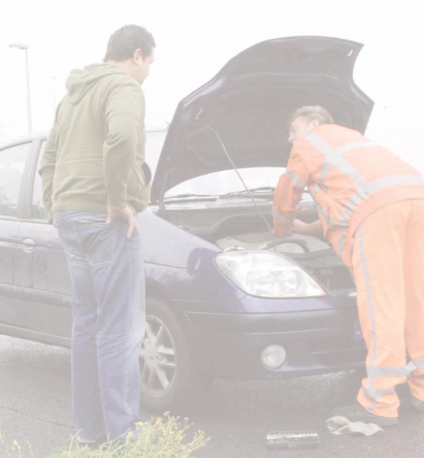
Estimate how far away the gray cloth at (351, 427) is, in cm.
331.1
